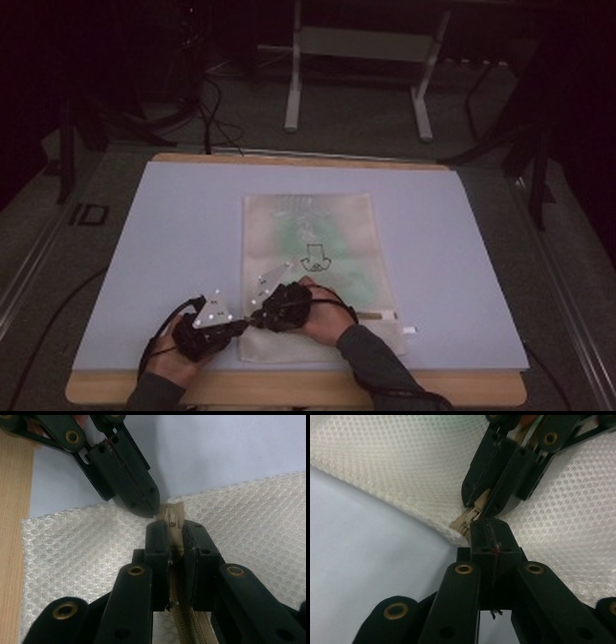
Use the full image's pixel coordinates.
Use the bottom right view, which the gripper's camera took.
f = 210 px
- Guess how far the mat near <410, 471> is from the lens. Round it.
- 15 centimetres
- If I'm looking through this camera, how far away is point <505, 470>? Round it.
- 10 centimetres
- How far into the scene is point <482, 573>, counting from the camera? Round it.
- 7 centimetres
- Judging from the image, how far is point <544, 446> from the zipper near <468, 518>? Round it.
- 5 centimetres
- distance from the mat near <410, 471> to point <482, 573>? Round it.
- 10 centimetres
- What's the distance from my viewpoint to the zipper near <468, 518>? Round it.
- 10 centimetres
